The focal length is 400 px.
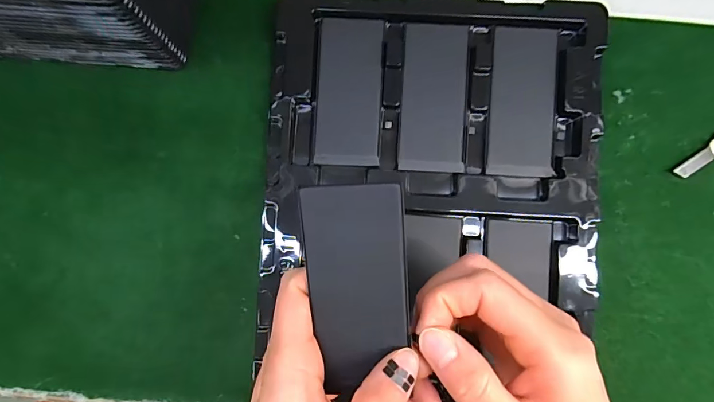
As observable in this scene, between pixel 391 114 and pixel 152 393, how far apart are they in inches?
9.89

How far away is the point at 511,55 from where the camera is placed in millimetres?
270

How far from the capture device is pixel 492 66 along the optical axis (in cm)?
27.0

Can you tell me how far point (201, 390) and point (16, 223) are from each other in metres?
0.174

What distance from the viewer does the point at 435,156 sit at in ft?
0.886

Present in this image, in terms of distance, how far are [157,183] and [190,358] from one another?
0.123m

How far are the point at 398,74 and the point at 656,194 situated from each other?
7.67 inches

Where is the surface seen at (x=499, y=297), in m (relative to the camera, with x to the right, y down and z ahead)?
(0.060, 0.041, 0.168)

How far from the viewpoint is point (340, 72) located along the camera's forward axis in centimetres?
27.2

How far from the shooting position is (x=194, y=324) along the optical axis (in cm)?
27.3

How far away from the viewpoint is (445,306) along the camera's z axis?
0.571 feet

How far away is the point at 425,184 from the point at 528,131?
0.254 feet

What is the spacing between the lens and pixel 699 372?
270mm

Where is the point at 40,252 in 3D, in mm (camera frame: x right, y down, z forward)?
(-220, 36, 276)

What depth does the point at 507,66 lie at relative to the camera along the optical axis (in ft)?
0.886

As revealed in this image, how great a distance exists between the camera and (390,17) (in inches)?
10.68

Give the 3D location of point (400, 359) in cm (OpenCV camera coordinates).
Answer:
(1.9, 6.8, 17.0)

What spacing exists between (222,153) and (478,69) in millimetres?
184
